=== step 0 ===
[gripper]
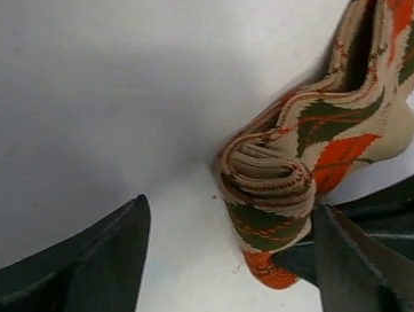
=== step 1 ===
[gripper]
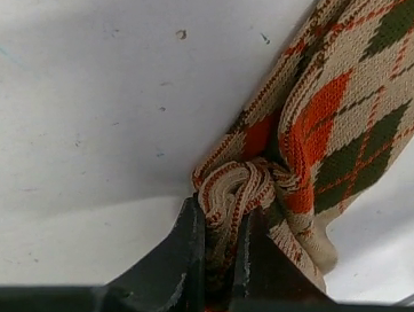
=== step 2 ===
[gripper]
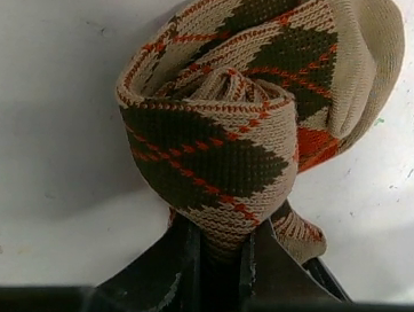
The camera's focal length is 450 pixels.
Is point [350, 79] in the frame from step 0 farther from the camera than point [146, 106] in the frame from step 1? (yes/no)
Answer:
Yes.
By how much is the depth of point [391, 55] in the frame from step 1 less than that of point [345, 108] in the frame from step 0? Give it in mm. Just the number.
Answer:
48
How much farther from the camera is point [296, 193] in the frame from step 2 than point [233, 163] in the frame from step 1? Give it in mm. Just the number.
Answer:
69
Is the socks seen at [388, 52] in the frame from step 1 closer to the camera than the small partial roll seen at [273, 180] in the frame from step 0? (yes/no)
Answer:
Yes.
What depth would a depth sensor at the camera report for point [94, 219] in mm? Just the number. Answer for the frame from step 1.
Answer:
148
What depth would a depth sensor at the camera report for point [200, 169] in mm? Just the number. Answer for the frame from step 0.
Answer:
174
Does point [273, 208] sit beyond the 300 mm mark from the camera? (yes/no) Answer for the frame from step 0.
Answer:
No.
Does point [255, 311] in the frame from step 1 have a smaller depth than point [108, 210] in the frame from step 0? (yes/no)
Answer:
Yes.
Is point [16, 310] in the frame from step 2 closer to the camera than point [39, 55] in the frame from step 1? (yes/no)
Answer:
Yes.
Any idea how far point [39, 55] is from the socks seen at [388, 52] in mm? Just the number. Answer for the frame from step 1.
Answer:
100
